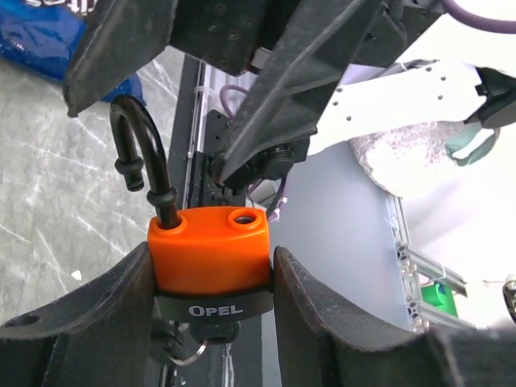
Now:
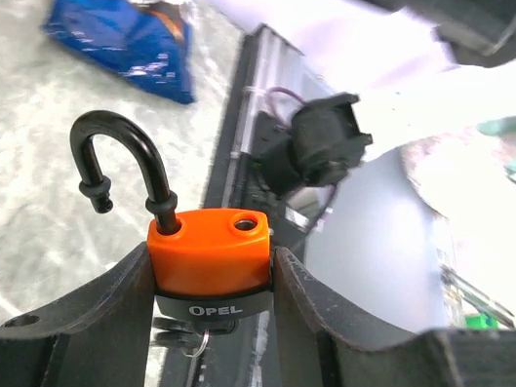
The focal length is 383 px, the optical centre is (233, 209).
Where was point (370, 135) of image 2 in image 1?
[315, 125]
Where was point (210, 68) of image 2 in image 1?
[159, 71]
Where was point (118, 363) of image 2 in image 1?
on the gripper
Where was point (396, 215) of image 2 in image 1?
[351, 200]
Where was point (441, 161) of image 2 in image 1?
[388, 144]
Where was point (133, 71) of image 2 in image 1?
hidden
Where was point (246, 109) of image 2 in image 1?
[199, 109]
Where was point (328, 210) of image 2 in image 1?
[283, 199]
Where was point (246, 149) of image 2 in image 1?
[201, 148]
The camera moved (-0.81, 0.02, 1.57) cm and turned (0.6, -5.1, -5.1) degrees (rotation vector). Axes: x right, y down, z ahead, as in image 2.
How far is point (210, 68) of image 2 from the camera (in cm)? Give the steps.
Match in image 1: (159, 71)
Lens distortion: small
Corrected for the turn = (159, 71) rotated by (-0.6, 5.1, 5.1) degrees = (206, 73)
Shift in y = 73 - 68 = 5 px, too small to triangulate
Depth by eye ≈ 52.0 cm
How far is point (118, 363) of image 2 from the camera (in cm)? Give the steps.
Match in image 1: it moves with the camera, so can't triangulate
Depth by eye ≈ 9.4 cm
